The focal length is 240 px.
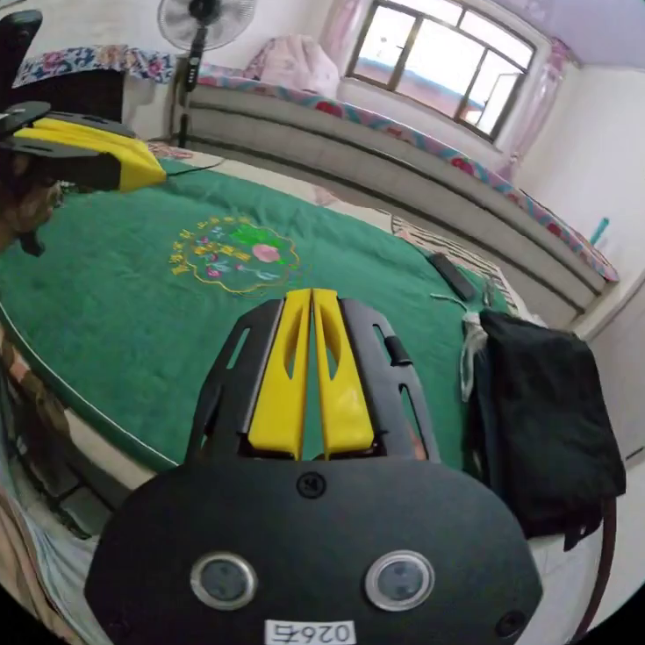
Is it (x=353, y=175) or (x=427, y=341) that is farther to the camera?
(x=353, y=175)

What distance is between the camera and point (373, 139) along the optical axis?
1.09 meters

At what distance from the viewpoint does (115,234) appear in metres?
0.42

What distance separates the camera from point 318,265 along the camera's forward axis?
54.1 centimetres

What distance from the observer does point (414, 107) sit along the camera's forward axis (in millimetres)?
2242

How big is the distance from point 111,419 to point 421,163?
62.00 inches

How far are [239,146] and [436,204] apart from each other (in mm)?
1301

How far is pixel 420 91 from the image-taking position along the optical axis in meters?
2.14

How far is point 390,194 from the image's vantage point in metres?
1.30

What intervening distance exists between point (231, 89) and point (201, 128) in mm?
354

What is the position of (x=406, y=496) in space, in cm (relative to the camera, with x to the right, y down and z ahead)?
(1.9, 3.9, 4.6)

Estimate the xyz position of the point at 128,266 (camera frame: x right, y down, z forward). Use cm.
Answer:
(-38.4, -10.1, 38.6)

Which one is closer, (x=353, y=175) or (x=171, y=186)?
(x=171, y=186)

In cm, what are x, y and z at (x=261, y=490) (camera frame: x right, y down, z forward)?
(-1.3, 3.7, 4.7)

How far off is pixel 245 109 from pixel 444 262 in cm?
144.0

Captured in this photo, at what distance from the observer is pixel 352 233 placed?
0.66m

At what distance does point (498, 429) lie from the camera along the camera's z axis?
322 millimetres

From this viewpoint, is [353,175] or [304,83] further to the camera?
[304,83]

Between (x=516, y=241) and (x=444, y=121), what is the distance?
7.585 feet

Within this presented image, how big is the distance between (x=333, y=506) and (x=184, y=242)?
571mm

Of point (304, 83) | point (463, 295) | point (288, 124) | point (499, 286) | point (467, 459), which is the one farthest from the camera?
point (304, 83)

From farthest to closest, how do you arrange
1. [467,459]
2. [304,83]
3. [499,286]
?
[304,83]
[499,286]
[467,459]

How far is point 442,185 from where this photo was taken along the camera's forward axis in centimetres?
117.4
